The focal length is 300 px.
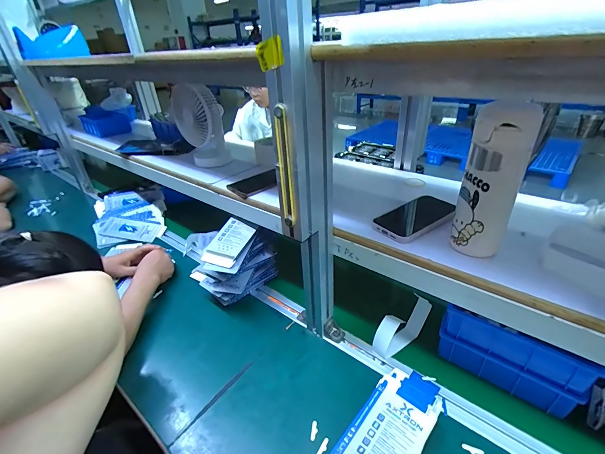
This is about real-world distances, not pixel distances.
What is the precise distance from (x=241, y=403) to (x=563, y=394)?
1.561ft

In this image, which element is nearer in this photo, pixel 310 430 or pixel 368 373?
pixel 310 430

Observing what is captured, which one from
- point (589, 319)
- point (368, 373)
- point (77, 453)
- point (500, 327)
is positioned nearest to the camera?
point (77, 453)

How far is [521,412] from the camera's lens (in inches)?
19.09

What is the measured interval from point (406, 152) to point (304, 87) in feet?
1.327

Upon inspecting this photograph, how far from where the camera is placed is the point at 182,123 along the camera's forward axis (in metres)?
0.776

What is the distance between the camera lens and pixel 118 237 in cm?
94.6

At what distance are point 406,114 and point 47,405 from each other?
2.251 feet

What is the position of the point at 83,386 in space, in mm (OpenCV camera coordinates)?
(-152, 111, 211)

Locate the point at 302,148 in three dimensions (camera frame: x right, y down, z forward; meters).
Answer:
(0.000, -0.099, 0.382)

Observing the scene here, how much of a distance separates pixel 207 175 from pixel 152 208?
29.1cm

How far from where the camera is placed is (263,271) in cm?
71.9

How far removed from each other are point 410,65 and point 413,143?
0.380 metres

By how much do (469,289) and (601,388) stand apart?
21.6 centimetres

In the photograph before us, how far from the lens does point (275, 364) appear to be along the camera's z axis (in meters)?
0.560

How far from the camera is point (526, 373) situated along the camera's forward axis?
1.483ft

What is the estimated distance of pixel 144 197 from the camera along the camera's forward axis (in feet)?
3.589

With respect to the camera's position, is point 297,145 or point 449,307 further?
point 449,307

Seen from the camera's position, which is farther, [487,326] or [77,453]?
[487,326]

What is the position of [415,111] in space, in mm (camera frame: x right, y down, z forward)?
(235, -240, 633)

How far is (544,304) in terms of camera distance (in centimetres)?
34.8

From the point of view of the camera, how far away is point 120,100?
1296mm

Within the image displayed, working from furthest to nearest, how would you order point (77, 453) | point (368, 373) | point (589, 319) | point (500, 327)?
point (368, 373) → point (500, 327) → point (589, 319) → point (77, 453)
